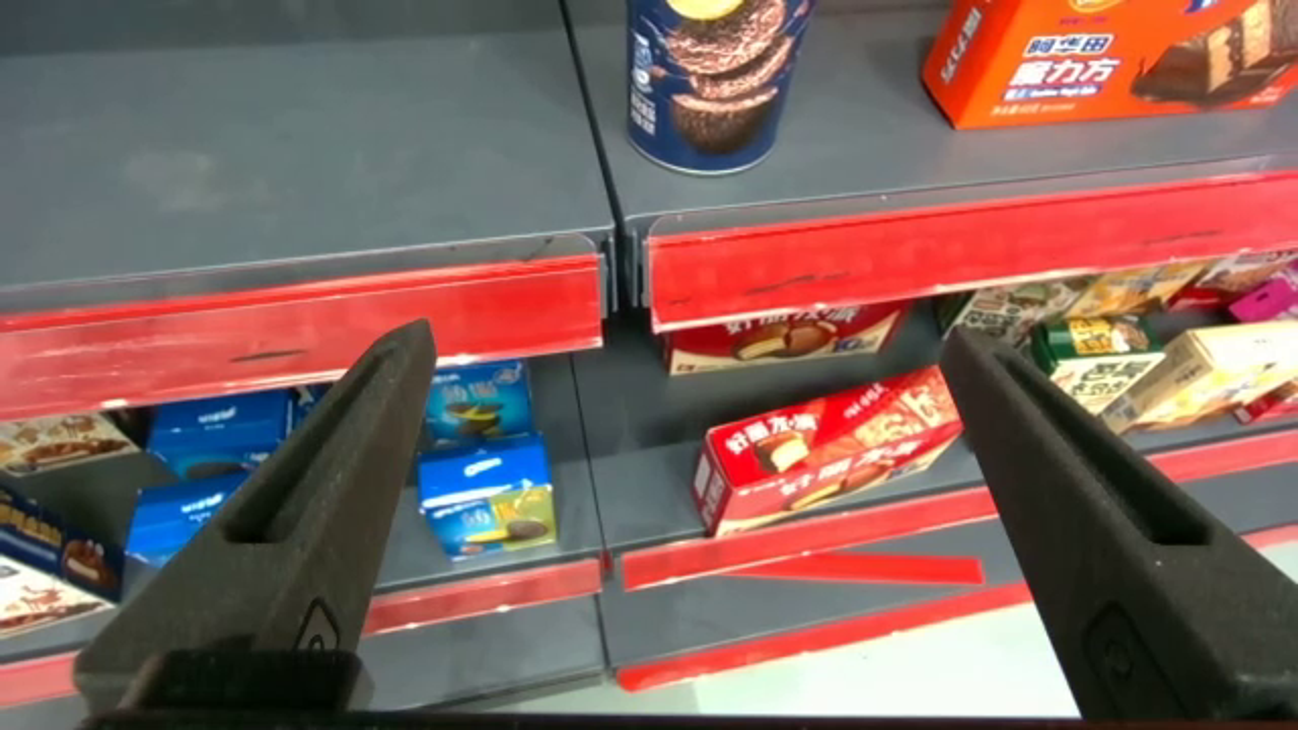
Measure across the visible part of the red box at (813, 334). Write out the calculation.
True size ≈ 27.2 cm
Opposite edges: (665, 351), (897, 325)
Size in the image = √((897 - 665)² + (351 - 325)²) = 233 px
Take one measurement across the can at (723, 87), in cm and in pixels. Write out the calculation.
True size ≈ 6.9 cm
Opposite edges: (629, 87), (787, 87)
Size in the image = 787 - 629 = 158 px
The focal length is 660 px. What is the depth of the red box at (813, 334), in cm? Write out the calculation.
Distance from the camera = focal length × true size / size in the image = 660 × 27.2 / 233 = 77.0 cm
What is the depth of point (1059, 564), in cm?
8.8
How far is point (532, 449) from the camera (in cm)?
52.7
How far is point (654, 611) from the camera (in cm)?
82.7
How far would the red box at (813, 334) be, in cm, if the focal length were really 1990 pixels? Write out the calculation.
Distance from the camera = focal length × true size / size in the image = 1990 × 27.2 / 233 = 232.3 cm
